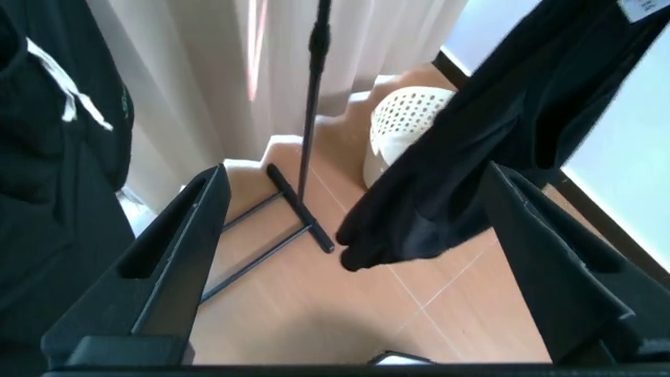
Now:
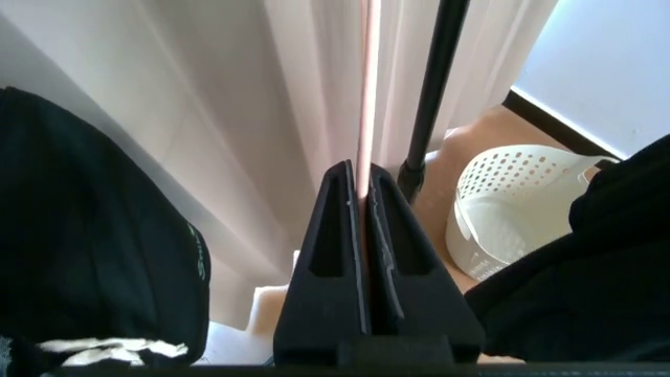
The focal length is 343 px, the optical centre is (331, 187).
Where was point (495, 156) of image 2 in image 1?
[413, 95]
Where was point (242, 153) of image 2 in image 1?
[179, 29]
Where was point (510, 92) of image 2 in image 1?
[440, 52]
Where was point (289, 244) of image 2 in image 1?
[220, 150]
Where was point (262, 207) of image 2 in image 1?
[194, 97]
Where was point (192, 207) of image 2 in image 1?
[124, 61]
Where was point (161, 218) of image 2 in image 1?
[95, 32]
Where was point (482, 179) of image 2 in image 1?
[400, 118]
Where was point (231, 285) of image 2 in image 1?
[156, 173]
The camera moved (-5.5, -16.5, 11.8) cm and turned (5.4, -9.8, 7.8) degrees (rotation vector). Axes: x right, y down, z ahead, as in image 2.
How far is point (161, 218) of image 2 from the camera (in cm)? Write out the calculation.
Match in image 1: (95, 32)
Lens distortion: small
Without the rotation = (95, 32) rotated by (-5.4, 9.8, -7.8) degrees = (165, 107)
Shift in y = 107 - 218 = -111 px
Pixels from centre = 107 - 187 = -80 px
Depth = (focal length * move down - pixels from centre * move ahead) / shift = (343 * (-16.5) - (-80) * 11.8) / (-111) = (-5659.5 - (-944)) / (-111) = -4715.5 / (-111) = 42.5 cm
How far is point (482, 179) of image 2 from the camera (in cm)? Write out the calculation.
Match in image 1: (400, 118)
Lens distortion: small
Without the rotation = (400, 118) rotated by (-5.4, 9.8, -7.8) degrees = (454, 136)
Shift in y = 136 - 179 = -43 px
Pixels from centre = 136 - 187 = -51 px
Depth = (focal length * move down - pixels from centre * move ahead) / shift = (343 * (-16.5) - (-51) * 11.8) / (-43) = (-5659.5 - (-601.8)) / (-43) = -5057.7 / (-43) = 117.6 cm
